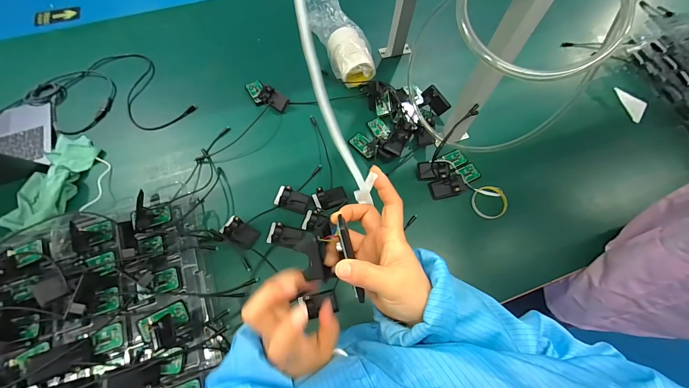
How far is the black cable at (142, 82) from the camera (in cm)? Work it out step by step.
Endpoints: (26, 95), (196, 108)
True size ≈ 48.0 cm
Size in the image = √((196 - 26)² + (108 - 95)²) = 170 px
Focal length ≈ 290 px
Distance = focal length · true size / size in the image = 290 · 48.0 / 170 = 81.9 cm
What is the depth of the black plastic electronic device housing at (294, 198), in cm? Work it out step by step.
Endpoints: (277, 193), (313, 208)
True size ≈ 9.5 cm
Size in the image = √((313 - 277)² + (208 - 193)²) = 39 px
Distance = focal length · true size / size in the image = 290 · 9.5 / 39 = 70.6 cm
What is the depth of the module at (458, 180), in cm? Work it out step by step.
Endpoints: (431, 197), (479, 173)
True size ≈ 13.4 cm
Size in the image = √((479 - 431)² + (197 - 173)²) = 54 px
Distance = focal length · true size / size in the image = 290 · 13.4 / 54 = 72.0 cm
